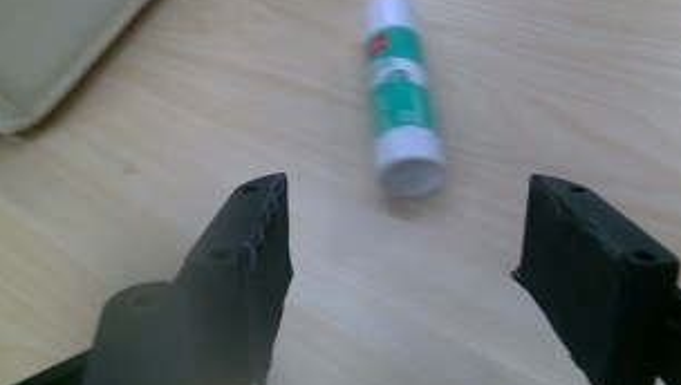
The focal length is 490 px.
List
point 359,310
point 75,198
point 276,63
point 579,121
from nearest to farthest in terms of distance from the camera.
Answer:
point 359,310 → point 579,121 → point 75,198 → point 276,63

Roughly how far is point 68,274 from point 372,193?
0.404 feet

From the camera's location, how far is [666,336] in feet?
0.224

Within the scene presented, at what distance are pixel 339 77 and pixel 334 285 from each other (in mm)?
107

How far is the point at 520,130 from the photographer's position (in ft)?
0.646

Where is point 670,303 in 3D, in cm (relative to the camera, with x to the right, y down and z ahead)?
(4.7, 1.6, 6.8)

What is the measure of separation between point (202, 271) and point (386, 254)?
0.112m

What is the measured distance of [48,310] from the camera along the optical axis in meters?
0.188

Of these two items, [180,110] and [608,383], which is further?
[180,110]

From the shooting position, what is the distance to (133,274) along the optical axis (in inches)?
7.49

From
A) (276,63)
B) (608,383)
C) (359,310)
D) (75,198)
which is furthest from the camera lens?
(276,63)

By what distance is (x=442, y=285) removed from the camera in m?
0.166

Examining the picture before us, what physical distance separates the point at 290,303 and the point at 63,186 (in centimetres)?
12.5

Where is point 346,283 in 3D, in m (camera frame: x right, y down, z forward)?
(0.002, 0.032, 0.173)

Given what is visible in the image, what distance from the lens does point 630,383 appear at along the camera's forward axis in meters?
0.073

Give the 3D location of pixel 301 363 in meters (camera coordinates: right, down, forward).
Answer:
(-0.012, 0.055, 0.160)

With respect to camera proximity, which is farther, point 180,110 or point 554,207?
point 180,110

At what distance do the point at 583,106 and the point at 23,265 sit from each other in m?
0.238

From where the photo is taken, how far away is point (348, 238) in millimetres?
183

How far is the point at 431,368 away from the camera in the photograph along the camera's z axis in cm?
15.1

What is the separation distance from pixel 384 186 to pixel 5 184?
178 millimetres

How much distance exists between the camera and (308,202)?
0.640 ft
